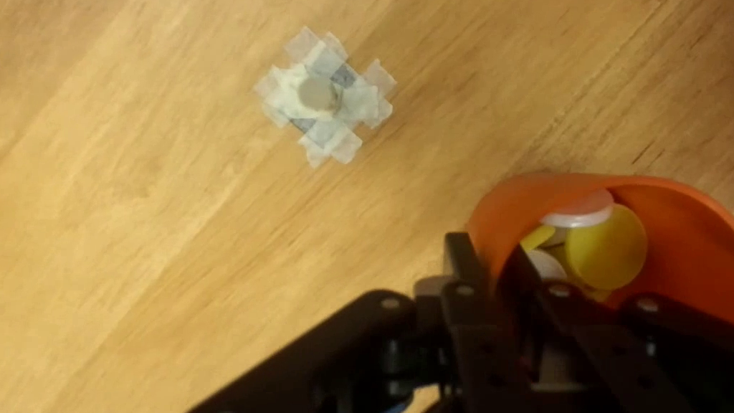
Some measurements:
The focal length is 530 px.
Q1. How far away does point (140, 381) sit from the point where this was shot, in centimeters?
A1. 24.2 cm

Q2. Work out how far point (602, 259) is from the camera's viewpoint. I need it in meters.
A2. 0.183 m

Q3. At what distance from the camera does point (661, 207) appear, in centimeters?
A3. 17.0 cm

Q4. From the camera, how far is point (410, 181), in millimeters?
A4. 220 mm

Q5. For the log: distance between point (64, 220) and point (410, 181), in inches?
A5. 5.8 in

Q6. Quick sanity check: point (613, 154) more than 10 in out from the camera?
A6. nope

